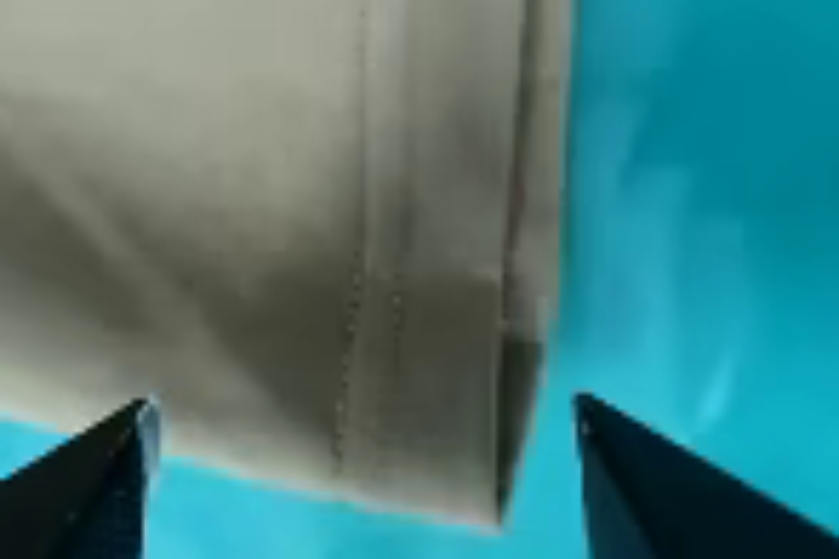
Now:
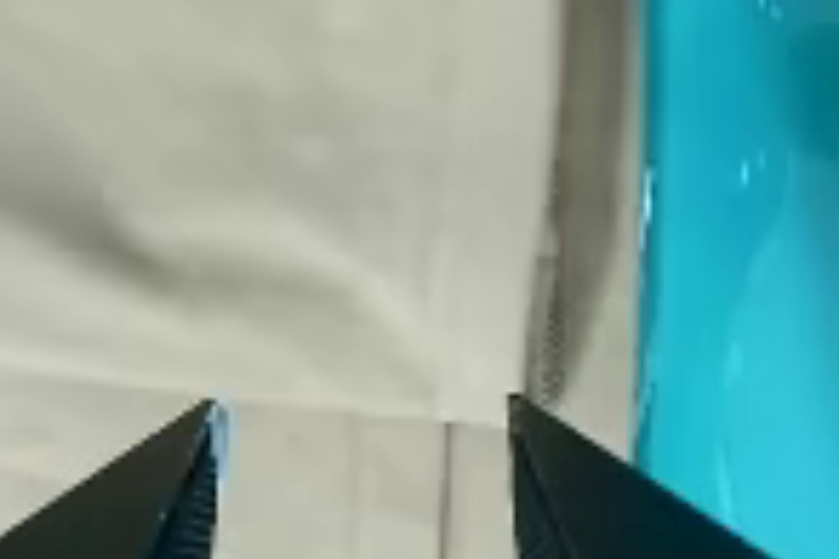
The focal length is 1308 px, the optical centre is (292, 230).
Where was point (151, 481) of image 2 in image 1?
on the gripper
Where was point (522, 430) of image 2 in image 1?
on the gripper
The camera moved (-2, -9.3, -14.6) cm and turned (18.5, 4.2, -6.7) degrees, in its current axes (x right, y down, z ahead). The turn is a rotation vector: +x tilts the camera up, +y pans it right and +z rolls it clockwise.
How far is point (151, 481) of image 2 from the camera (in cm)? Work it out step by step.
In image 1: it moves with the camera, so can't triangulate
Depth ≈ 13.9 cm
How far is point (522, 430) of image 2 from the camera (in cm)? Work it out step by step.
In image 1: it moves with the camera, so can't triangulate
Depth ≈ 15.3 cm
